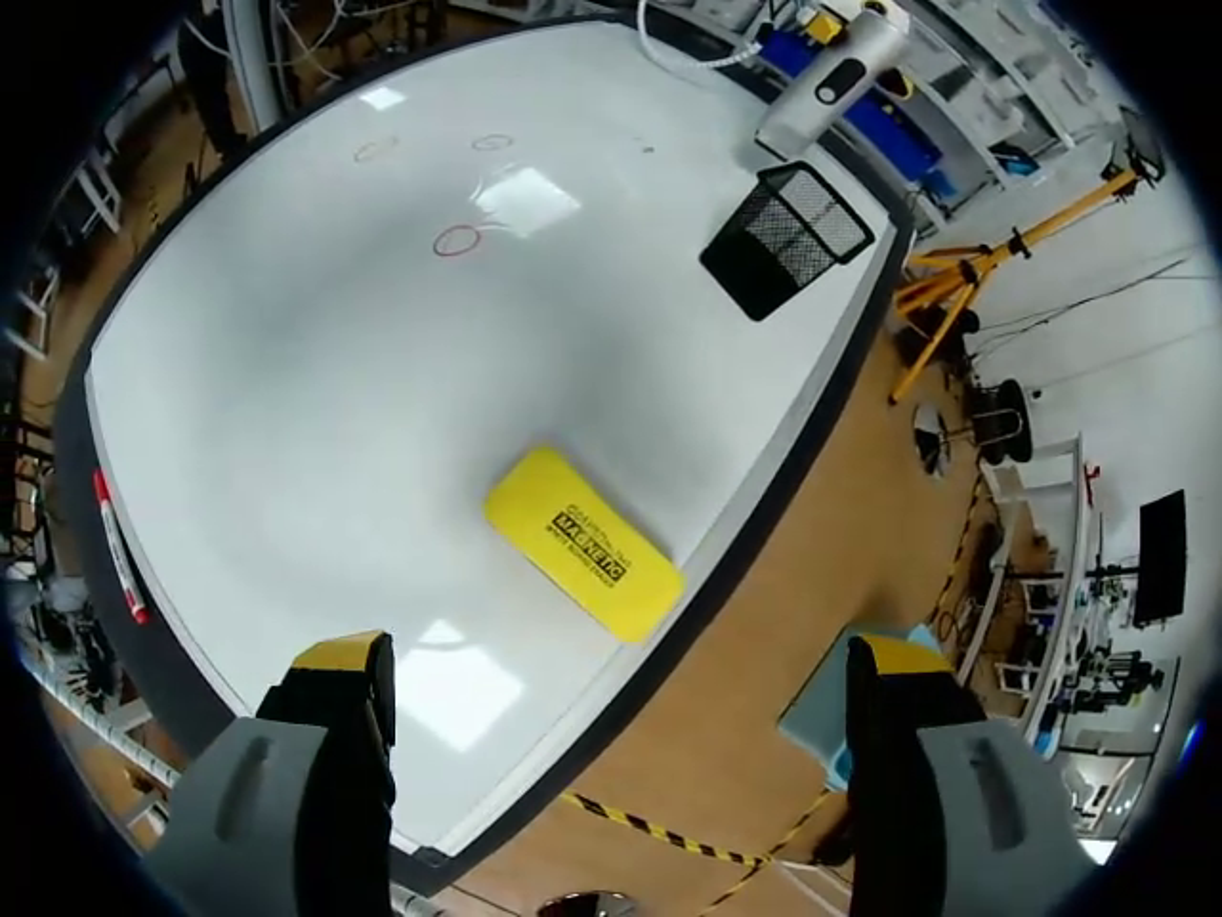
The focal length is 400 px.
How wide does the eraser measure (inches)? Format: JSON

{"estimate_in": 1.9}

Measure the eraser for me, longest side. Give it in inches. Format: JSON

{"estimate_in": 4.3}

